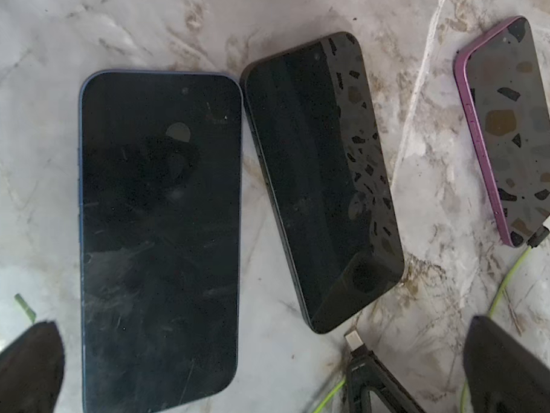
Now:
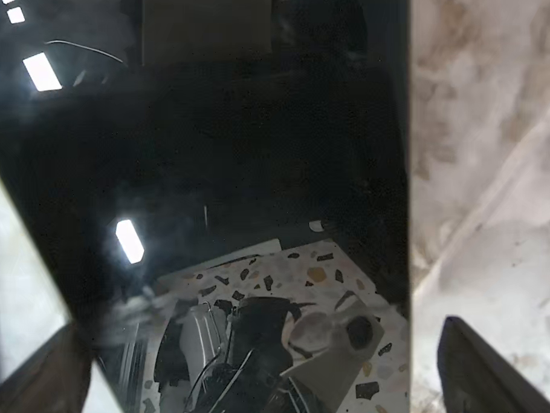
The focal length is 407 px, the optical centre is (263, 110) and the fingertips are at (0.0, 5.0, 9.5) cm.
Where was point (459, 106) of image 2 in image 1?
[383, 110]
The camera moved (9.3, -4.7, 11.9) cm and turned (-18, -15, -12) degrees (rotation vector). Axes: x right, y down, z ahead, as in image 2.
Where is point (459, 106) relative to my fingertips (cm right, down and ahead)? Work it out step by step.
Same point in image 1: (383, 110)
Lens distortion: small
Without the rotation = (383, 110) rotated by (18, 15, 12) degrees = (532, 12)
Parallax in y = 12 - 106 = -94 px
Pixels from centre = 12 - 110 = -98 px
Depth = (focal length * move down - pixels from centre * move ahead) / parallax = (407 * (-4.7) - (-98) * 11.9) / (-94) = (-1912.9 - (-1166.2)) / (-94) = -746.7 / (-94) = 7.9 cm
Right of the camera = (x - centre x) * depth / focal length = (459 - 263) * 7.9 / 407 = 3.8 cm
Down from the camera = (y - centre y) * depth / focal length = (106 - 110) * 7.9 / 407 = -0.1 cm
From the fingertips = (right, down, depth) - fingertips = (3.8, -0.1, 7.9) - (0.0, 5.0, 9.5) = (3.8, -5.1, -1.6) cm
Is that point where the fingertips would close? no
